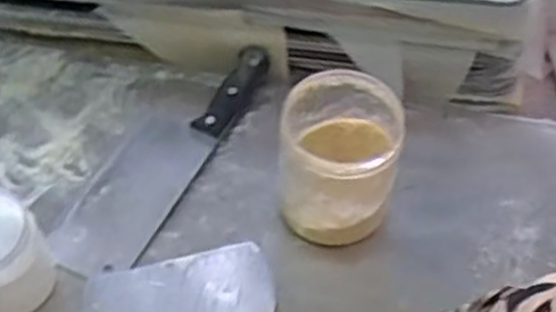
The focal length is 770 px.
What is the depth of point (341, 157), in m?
0.60
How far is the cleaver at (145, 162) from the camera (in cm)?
71.8
